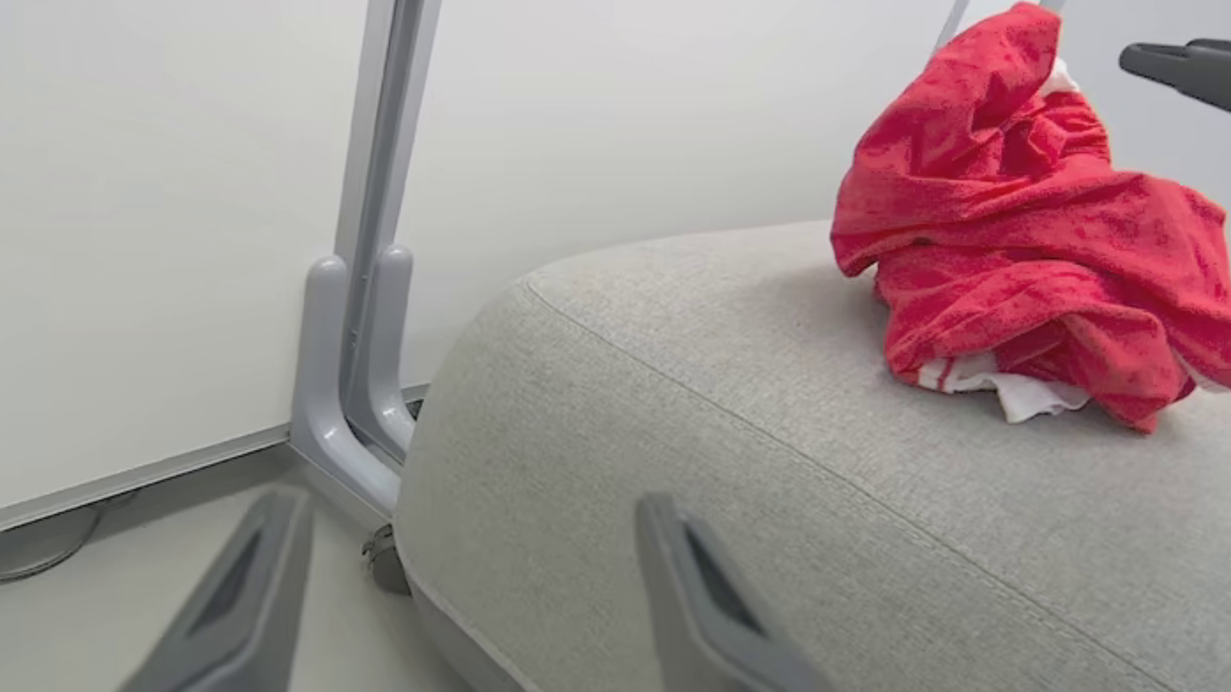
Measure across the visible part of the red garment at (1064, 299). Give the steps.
Physical size ≈ 19.9 cm
Endpoints: (894, 100), (1159, 411)
Size in the image = sqrt((1159 - 894)^2 + (411 - 100)^2) = 409 px
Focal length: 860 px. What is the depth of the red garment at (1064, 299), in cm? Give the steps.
Distance = focal length * physical size / size in the image = 860 * 19.9 / 409 = 41.8 cm
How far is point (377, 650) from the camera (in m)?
0.700
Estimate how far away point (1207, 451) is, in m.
0.433
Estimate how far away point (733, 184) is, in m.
1.157
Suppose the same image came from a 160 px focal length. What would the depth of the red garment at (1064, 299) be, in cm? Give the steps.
Distance = focal length * physical size / size in the image = 160 * 19.9 / 409 = 7.8 cm
